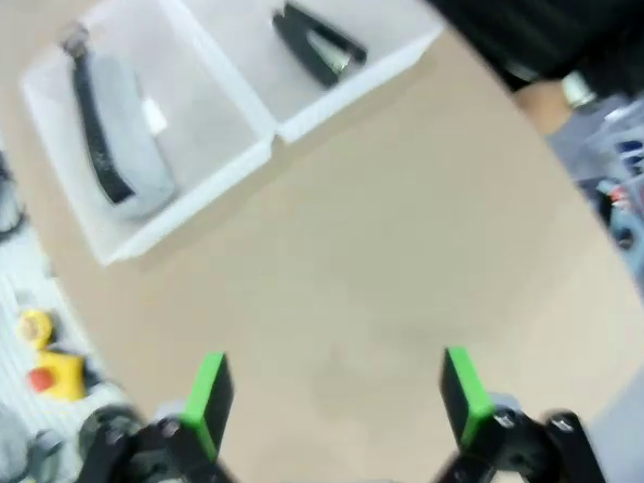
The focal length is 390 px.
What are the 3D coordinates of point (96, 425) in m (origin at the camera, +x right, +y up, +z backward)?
(-0.358, -0.288, -0.503)

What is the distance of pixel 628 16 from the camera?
11.84 inches

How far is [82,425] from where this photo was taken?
503mm

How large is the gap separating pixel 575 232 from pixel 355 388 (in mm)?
324

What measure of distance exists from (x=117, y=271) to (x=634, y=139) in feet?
6.199

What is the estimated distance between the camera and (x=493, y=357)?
0.403 m

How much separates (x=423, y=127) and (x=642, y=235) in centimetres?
94.7

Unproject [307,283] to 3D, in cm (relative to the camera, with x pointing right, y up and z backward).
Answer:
(-1.5, -4.4, -41.5)

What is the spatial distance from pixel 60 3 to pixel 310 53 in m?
0.464

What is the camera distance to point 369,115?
1.416ft

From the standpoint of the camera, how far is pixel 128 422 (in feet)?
1.676

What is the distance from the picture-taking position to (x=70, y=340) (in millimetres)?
545

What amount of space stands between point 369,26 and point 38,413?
2.671 ft

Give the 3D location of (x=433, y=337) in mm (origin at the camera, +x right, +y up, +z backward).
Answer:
(121, -104, -407)

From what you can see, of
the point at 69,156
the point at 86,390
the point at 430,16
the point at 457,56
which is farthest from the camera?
the point at 86,390

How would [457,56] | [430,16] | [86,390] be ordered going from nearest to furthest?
[430,16]
[457,56]
[86,390]

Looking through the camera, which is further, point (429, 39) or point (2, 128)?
point (2, 128)

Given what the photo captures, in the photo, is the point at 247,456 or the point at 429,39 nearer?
the point at 429,39

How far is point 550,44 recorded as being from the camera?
41.0cm

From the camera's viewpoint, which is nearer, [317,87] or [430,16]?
[430,16]

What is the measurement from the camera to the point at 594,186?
0.980 meters

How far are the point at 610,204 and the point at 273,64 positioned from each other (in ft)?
3.287

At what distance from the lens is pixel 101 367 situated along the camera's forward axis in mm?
545
